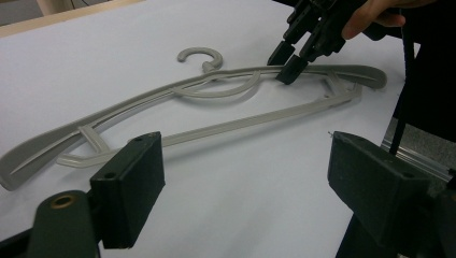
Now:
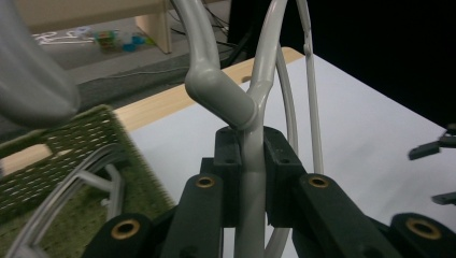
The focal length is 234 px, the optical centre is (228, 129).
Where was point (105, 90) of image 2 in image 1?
hidden
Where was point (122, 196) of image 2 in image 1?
out of view
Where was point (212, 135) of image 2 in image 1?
[54, 53]
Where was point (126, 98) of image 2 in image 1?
hidden
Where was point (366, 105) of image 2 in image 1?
[273, 17]
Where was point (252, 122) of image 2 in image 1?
moved
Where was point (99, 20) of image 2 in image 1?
out of view
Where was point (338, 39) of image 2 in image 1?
out of view
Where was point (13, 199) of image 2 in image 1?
out of view
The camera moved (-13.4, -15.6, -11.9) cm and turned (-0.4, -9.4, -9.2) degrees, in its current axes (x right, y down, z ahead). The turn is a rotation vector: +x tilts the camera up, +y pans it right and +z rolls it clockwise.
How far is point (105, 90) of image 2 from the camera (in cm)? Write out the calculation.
Match in image 1: hidden, so can't triangulate
Depth ≈ 156.2 cm
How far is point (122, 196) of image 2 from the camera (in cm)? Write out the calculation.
Match in image 1: out of view, so can't triangulate
Depth ≈ 34.6 cm
